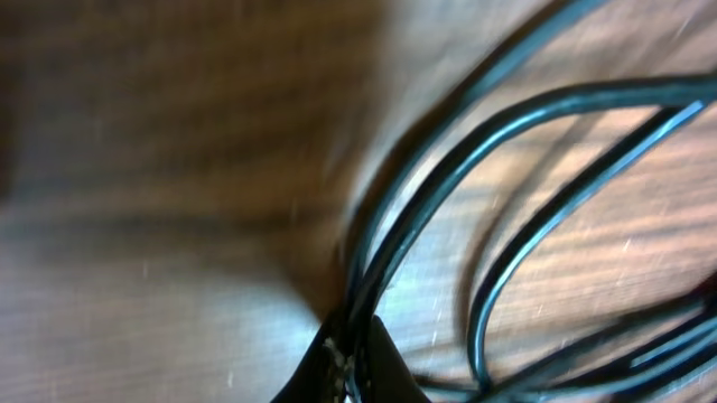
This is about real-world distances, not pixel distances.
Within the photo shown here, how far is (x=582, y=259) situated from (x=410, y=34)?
7.8 cm

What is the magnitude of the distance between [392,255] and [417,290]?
0.053 ft

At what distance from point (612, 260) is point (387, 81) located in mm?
85

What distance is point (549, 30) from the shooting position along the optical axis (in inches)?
2.56

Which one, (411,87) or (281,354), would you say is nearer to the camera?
(411,87)

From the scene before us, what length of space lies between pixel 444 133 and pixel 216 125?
4.3 centimetres

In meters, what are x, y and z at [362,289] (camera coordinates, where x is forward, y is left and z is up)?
(0.087, -0.001, -0.021)

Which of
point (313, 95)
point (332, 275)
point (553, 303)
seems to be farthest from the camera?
point (553, 303)

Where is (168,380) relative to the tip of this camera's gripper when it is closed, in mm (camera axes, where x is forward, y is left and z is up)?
(1, 50, -14)

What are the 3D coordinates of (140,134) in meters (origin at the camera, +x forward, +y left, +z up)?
(0.062, 0.038, 0.012)

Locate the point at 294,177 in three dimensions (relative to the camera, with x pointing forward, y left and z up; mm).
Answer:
(72, 13, 5)

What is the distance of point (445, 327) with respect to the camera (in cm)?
10.3

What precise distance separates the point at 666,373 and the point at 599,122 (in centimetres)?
11.9

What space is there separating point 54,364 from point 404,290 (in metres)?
0.087

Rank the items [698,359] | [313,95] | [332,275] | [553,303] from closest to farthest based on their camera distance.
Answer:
[313,95], [332,275], [553,303], [698,359]

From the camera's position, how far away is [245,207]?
0.073 m

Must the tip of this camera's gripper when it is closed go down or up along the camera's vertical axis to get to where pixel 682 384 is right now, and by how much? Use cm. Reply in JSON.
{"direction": "down", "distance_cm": 3.6}

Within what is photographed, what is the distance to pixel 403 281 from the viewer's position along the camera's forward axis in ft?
0.299

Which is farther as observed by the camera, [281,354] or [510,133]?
[281,354]

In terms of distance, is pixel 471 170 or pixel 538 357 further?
pixel 538 357

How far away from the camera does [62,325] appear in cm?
8.1

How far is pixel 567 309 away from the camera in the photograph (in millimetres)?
110

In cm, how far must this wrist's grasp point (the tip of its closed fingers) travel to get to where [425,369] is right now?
3.3

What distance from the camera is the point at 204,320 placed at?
8.7cm

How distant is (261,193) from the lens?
0.237 ft

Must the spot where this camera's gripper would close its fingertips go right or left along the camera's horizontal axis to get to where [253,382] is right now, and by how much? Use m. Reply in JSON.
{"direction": "left", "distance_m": 0.029}

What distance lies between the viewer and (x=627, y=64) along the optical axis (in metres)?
0.071
